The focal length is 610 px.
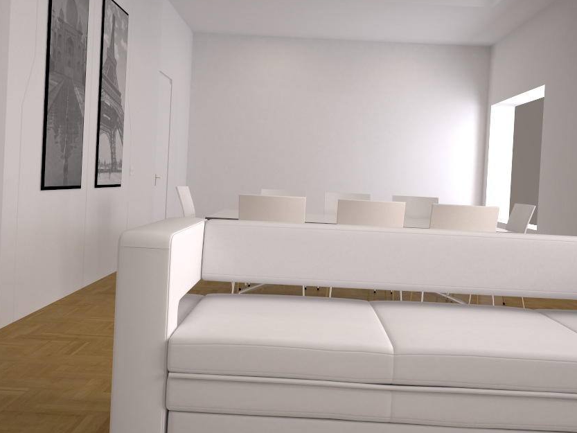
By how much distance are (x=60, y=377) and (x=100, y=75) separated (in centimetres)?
322

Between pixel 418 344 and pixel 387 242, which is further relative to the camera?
pixel 387 242

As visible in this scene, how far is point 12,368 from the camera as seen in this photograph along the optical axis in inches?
127

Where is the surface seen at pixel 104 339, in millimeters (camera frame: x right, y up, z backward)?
(-1139, -761, -3850)

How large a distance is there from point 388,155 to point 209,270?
8.36 m

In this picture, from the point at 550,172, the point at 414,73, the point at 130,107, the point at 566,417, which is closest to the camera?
the point at 566,417

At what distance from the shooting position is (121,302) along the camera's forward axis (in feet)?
6.78

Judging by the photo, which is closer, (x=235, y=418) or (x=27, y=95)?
(x=235, y=418)

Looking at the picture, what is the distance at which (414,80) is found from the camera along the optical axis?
10564 mm

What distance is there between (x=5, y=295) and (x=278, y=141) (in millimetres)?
7093

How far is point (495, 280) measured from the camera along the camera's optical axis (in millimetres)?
2642

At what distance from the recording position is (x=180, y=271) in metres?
2.21

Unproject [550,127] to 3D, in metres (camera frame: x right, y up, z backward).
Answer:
(3.36, 1.15, -7.79)

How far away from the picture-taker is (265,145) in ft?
35.1

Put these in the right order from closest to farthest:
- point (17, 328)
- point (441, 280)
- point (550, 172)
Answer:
point (441, 280)
point (17, 328)
point (550, 172)

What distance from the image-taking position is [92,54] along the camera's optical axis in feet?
17.5

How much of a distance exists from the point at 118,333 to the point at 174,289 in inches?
9.0

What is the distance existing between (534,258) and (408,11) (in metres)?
6.73

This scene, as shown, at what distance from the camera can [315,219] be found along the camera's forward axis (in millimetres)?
5034

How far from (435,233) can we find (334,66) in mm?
8347

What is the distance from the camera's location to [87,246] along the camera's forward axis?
5.52 meters

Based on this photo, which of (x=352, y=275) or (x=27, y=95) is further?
(x=27, y=95)

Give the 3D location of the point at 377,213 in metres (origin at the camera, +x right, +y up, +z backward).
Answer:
(0.63, 0.02, -4.31)
